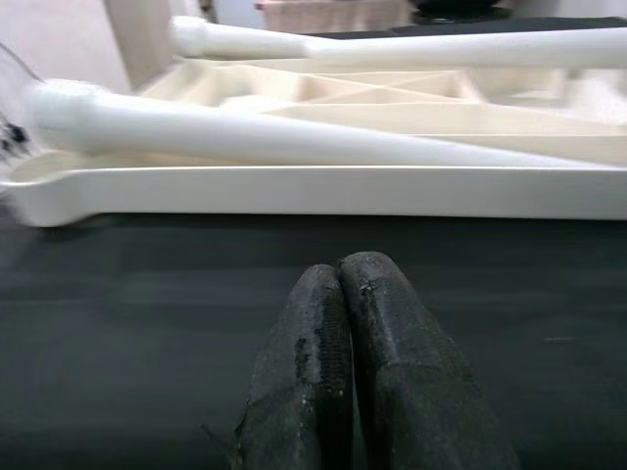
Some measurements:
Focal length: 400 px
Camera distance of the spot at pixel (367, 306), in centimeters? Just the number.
7.2
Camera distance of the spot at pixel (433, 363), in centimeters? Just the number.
6.0
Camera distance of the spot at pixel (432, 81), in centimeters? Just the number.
39.1
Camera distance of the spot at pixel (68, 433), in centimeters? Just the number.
17.7
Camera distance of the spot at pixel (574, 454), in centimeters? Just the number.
15.5
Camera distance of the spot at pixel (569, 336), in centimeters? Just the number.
19.9
